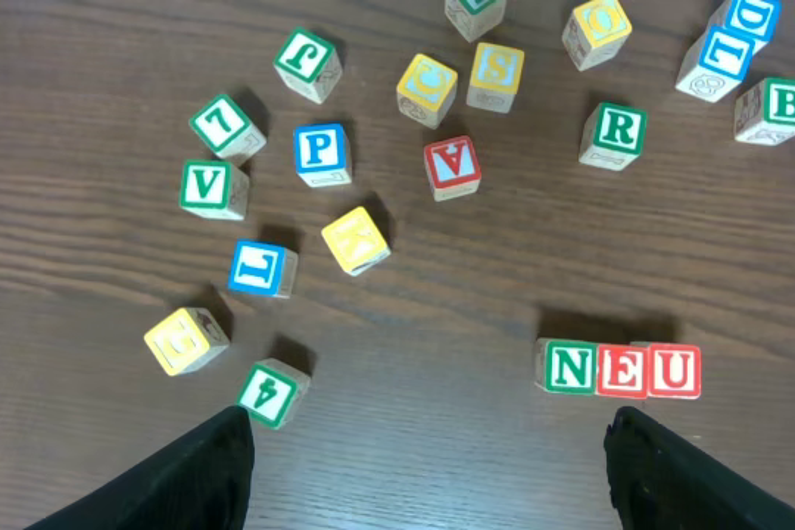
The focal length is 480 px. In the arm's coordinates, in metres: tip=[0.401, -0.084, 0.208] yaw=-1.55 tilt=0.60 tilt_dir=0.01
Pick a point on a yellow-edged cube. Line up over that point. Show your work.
Yellow-edged cube: at (427, 87)
Where the gripper would land: (421, 364)
Gap right in the picture ≈ 0.002 m
Gap up in the picture ≈ 0.171 m
Picture right, in the arm's axes = (cos(yaw), sin(yaw)) = (cos(-1.55), sin(-1.55)) = (0.021, -1.000)
Picture up, in the arm's axes = (-sin(yaw), cos(yaw)) = (1.000, 0.021)
Move = gap right × picture right + gap up × picture up = 0.002 × (0.021, -1.000) + 0.171 × (1.000, 0.021) = (0.171, 0.002) m
Goal = tip + move = (0.401, -0.084) + (0.171, 0.002) = (0.572, -0.082) m
Length of the move = √(0.171² + 0.002²) = 0.171 m
Lined up before the move (within 0.02 m)? 0.171 ≥ 0.02, so no
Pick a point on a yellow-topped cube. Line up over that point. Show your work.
Yellow-topped cube: at (352, 236)
Where the gripper would land: (421, 364)
Gap right in the picture ≈ -0.042 m
Gap up in the picture ≈ 0.077 m
Picture right, in the arm's axes = (cos(yaw), sin(yaw)) = (cos(-1.55), sin(-1.55)) = (0.021, -1.000)
Picture up, in the arm's axes = (-sin(yaw), cos(yaw)) = (1.000, 0.021)
Move = gap right × picture right + gap up × picture up = -0.042 × (0.021, -1.000) + 0.077 × (1.000, 0.021) = (0.076, 0.044) m
Goal = tip + move = (0.401, -0.084) + (0.076, 0.044) = (0.477, -0.040) m
Length of the move = √(0.076² + 0.044²) = 0.088 m
Lined up before the move (within 0.02 m)? 0.088 ≥ 0.02, so no
